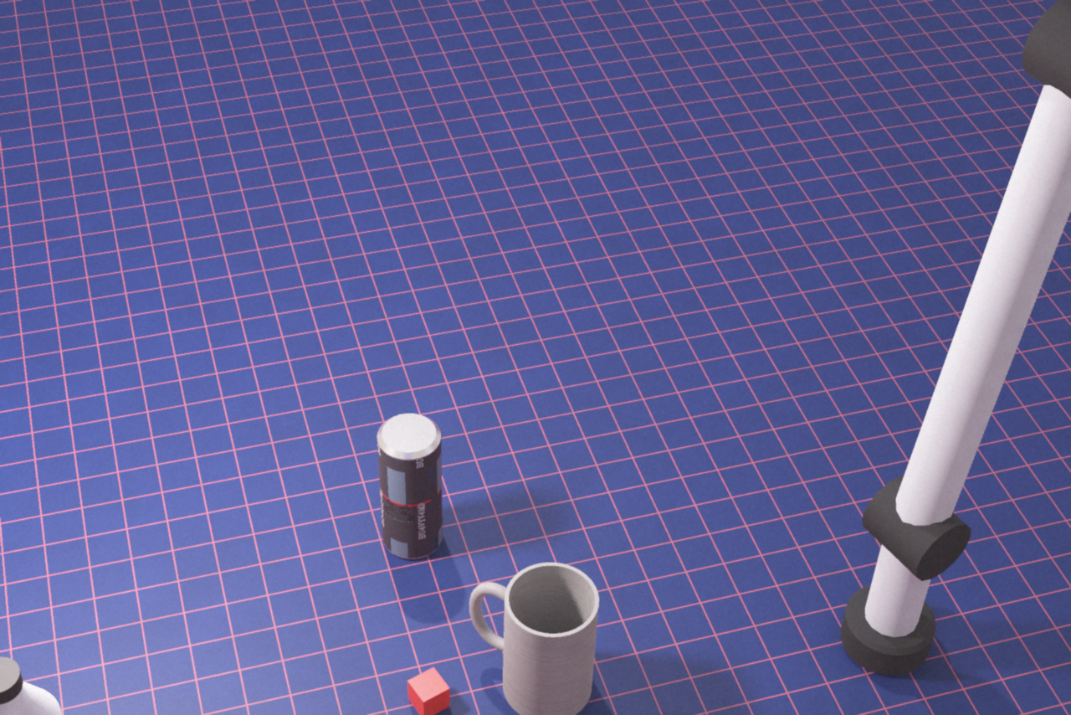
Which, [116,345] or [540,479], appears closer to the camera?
[540,479]

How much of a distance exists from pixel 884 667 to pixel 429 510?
40.0 cm

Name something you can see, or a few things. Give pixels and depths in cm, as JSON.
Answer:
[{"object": "can", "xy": [410, 485], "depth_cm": 137.7}]

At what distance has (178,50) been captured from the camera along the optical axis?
202.3cm

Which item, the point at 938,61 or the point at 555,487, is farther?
the point at 938,61

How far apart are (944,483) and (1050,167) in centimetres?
27.9

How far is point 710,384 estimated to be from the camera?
161.8 centimetres

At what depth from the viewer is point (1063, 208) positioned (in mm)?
1079

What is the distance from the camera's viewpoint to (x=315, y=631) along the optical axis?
1.386 metres

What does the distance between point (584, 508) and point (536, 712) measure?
233 millimetres

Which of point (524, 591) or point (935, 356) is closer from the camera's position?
point (524, 591)

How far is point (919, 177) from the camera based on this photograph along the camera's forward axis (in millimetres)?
1875

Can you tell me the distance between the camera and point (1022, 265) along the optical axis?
1107mm

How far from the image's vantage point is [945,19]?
2.125 meters

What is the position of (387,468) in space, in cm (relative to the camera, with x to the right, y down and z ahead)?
(-12.2, 9.2, 137.2)

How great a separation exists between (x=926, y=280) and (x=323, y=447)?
2.176 ft

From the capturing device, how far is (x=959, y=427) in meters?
1.200

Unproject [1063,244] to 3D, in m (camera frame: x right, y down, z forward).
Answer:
(0.572, -0.123, 1.794)
